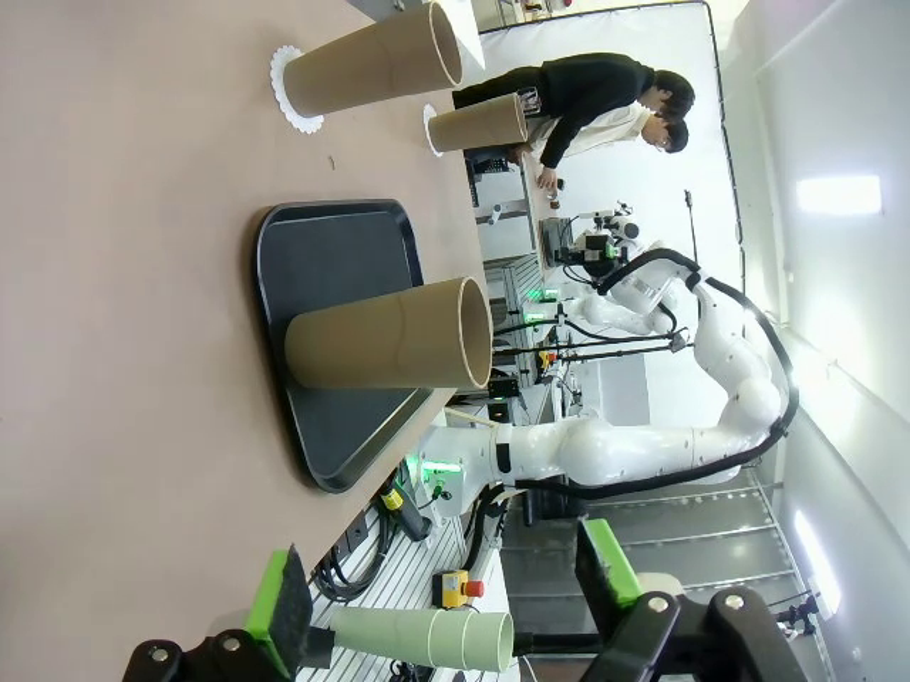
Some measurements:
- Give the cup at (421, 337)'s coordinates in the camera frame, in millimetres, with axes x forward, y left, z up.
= (365, 17, 10)
